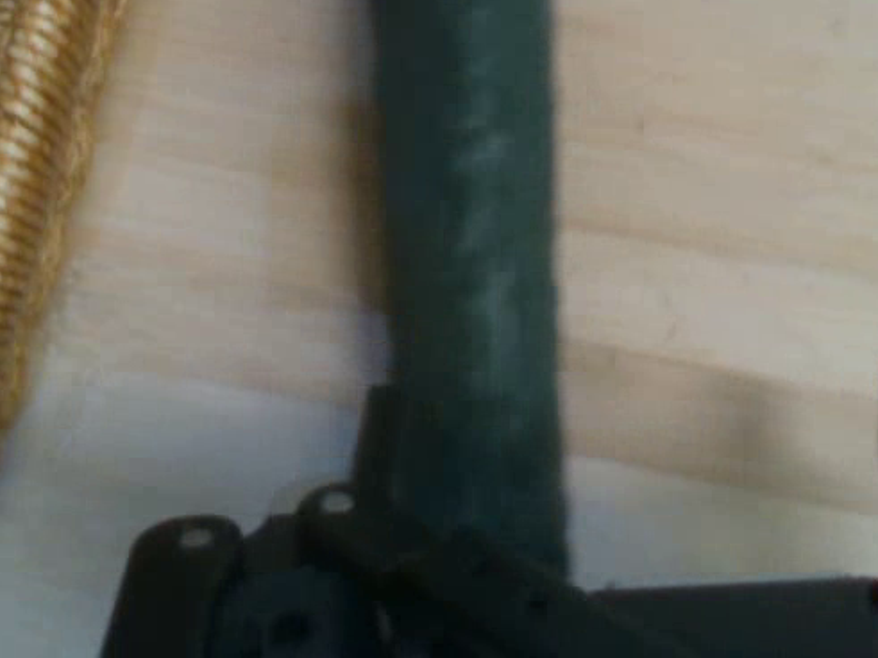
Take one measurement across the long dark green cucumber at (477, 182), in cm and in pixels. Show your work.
Real size: about 3.7 cm
Edges: (383, 187), (551, 179)
Size in pixels = sqrt((551 - 383)^2 + (187 - 179)^2) = 168 px
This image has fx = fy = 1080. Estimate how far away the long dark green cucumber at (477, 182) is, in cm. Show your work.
Depth = focal length * real size / size in pixels = 1080 * 3.7 / 168 = 23.8 cm
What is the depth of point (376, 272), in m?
0.245
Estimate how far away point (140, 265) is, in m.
0.247
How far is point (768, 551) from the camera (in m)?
0.233
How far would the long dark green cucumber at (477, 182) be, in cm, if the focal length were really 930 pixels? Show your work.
Depth = focal length * real size / size in pixels = 930 * 3.7 / 168 = 20.5 cm
